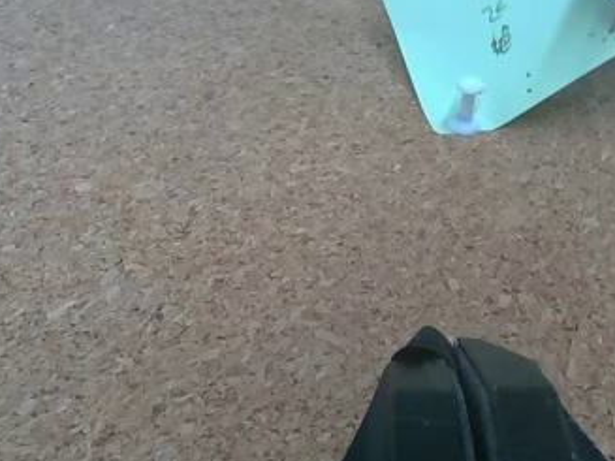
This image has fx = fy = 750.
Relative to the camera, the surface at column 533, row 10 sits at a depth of 175 millimeters.
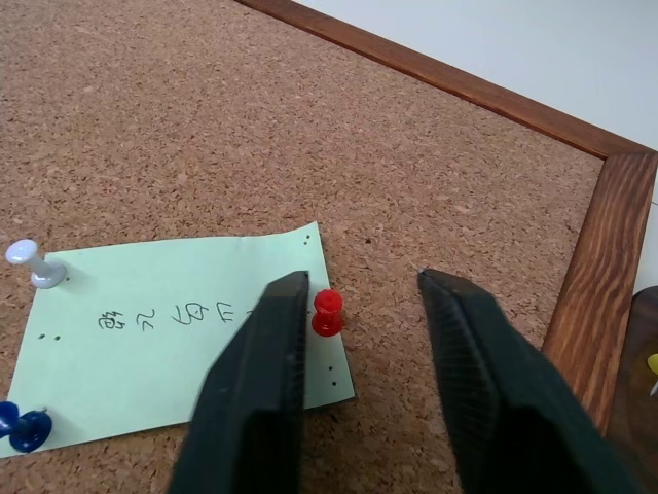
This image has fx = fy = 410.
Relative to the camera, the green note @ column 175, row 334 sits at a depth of 97 millimeters.
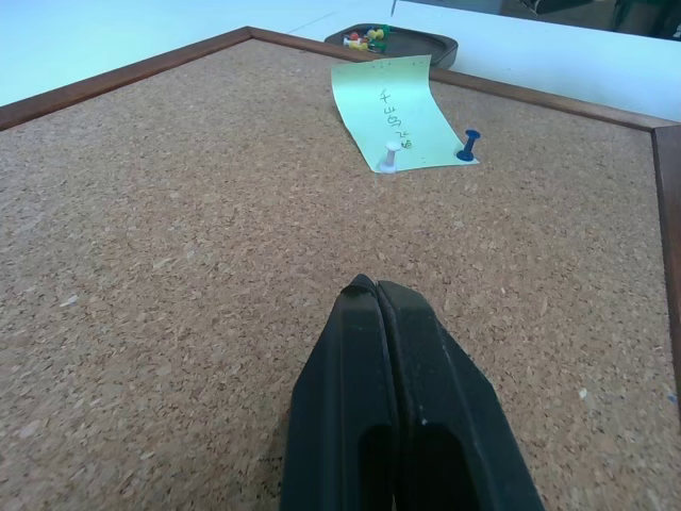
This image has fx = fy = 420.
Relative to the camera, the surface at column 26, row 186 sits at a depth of 150 millimeters.
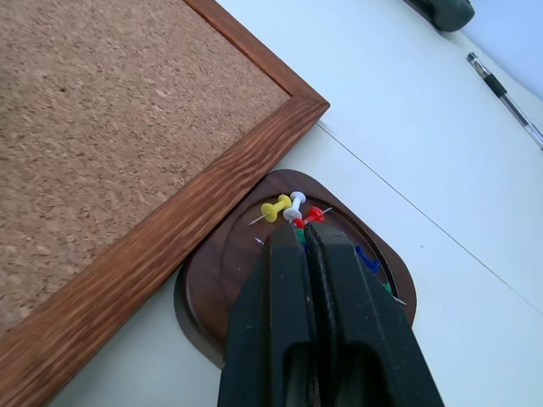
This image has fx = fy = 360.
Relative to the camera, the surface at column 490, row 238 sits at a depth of 247 millimeters.
